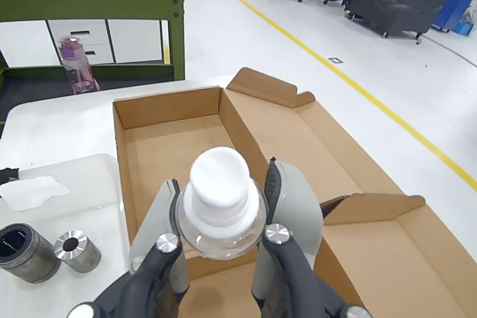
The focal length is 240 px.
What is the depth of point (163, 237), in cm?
9.1
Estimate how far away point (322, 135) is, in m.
0.543
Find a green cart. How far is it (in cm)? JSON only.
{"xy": [42, 6], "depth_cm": 47.3}
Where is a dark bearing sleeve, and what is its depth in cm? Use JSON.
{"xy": [20, 252], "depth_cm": 25.8}
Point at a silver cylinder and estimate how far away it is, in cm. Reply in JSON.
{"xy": [78, 250], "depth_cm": 28.5}
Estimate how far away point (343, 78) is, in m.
2.072
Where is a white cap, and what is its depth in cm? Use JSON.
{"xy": [220, 188], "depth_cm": 8.3}
